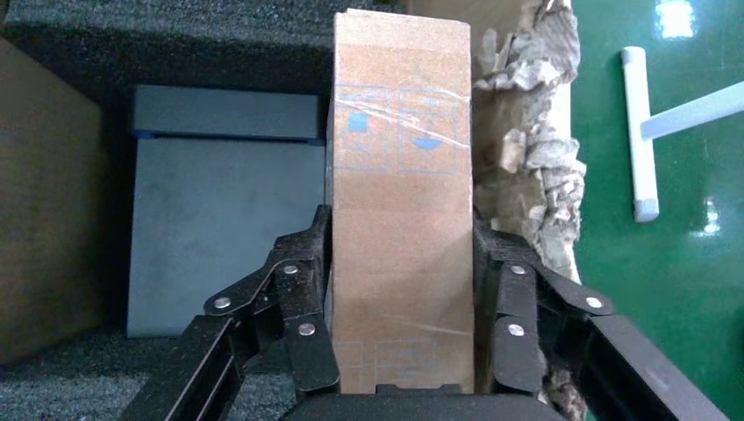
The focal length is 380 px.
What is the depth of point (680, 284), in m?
1.201
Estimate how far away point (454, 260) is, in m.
0.139
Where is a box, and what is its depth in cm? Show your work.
Location: (401, 79)
Edges: (333, 201), (471, 200)
Apparent span = √((471 − 333)² + (201 − 200)²) = 138 px
Physical span ≈ 5.1 cm
Depth = focal length × physical span ÷ apparent span = 380 × 5.1 ÷ 138 = 14.0 cm
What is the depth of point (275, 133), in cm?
33.8
